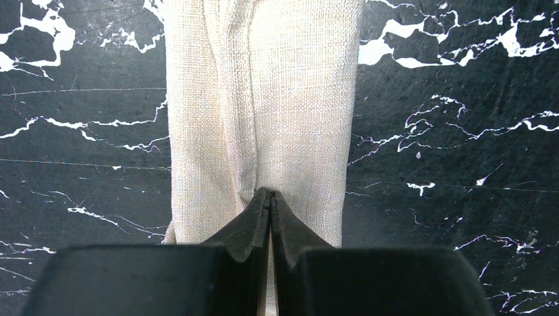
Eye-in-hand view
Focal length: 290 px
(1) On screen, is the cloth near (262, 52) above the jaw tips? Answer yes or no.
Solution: Yes.
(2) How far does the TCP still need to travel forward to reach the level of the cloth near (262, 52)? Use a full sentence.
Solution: Along the gripper's pointing direction, the cloth near (262, 52) lies ahead of the fingertips by 0.031 meters.
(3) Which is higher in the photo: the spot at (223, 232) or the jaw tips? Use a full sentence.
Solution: The jaw tips are higher in the photo.
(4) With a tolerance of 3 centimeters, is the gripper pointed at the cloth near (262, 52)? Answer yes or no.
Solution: No
